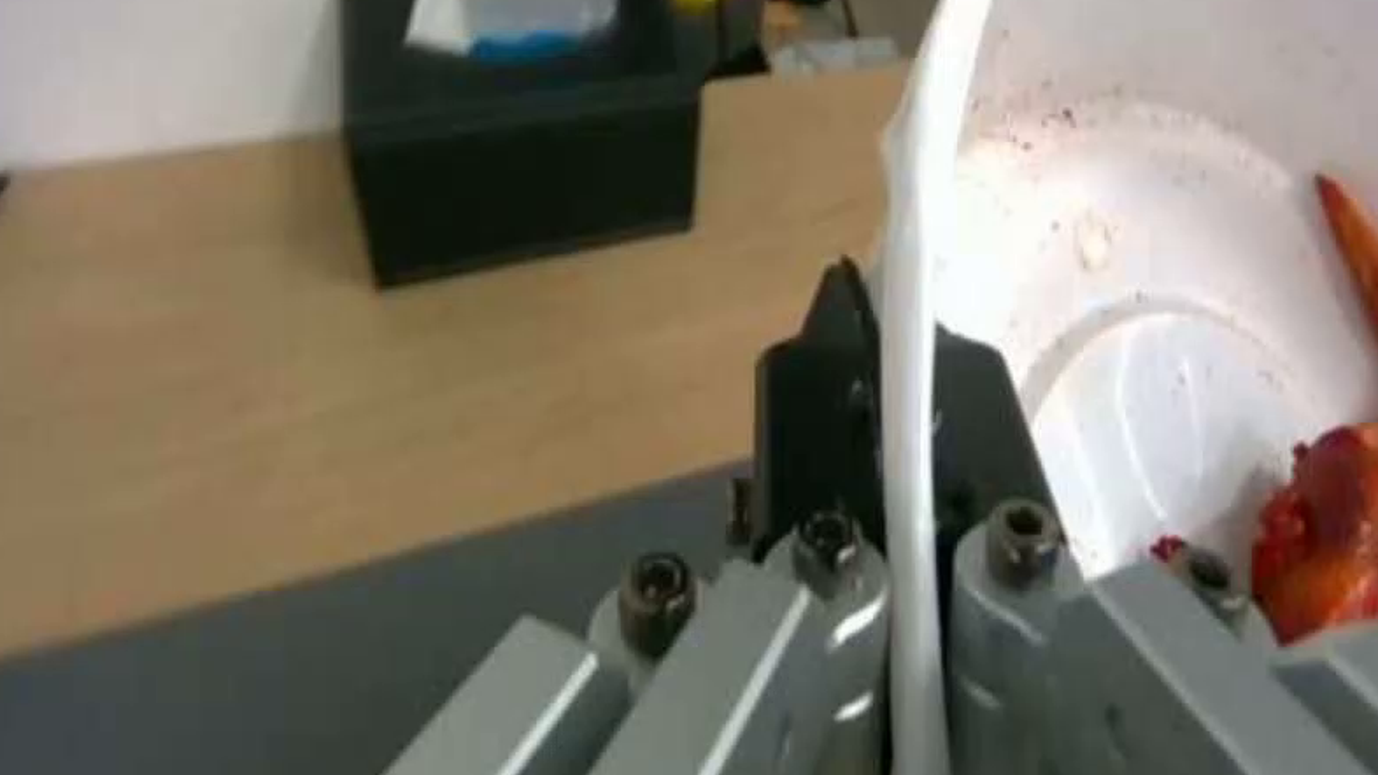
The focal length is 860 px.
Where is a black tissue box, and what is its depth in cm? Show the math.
Position in the image: (488, 163)
Edge pixels: (344, 125), (698, 112)
Size in the image = √((698 - 344)² + (125 - 112)²) = 354 px
Physical size ≈ 20.6 cm
Depth = focal length × physical size / size in the image = 860 × 20.6 / 354 = 50.0 cm
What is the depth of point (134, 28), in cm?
50.3
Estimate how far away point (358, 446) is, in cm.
48.6
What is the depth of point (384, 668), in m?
0.424
